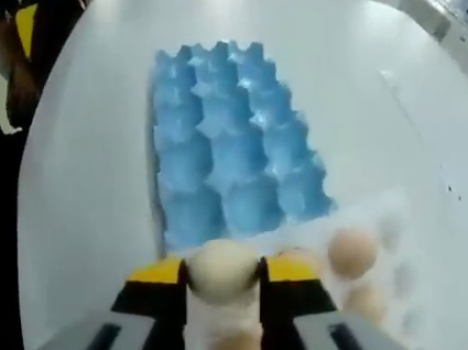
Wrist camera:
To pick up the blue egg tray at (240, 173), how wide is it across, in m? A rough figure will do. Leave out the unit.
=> 0.14
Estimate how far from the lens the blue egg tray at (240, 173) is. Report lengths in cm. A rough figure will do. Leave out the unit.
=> 20
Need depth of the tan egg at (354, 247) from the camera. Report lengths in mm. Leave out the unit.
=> 145
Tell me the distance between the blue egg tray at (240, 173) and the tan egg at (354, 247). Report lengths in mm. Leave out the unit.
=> 113
